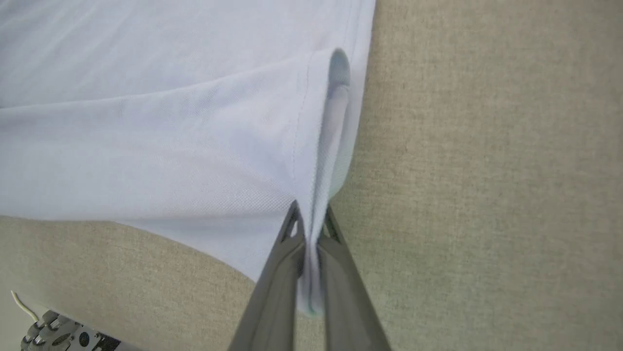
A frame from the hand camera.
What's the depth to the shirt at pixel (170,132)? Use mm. 159 mm
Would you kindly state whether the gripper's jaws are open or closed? Closed on the cloth
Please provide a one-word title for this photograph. Fabric
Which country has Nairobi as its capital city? Kenya
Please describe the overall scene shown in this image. A dark two-fingered gripper is positioned at the edge of a pale, whitish piece of cloth that lies partly folded on a beige, woven-textured surface. In the lower left corner, part of a patterned black, white and grey item and a thin, pale cord-like object are visible.
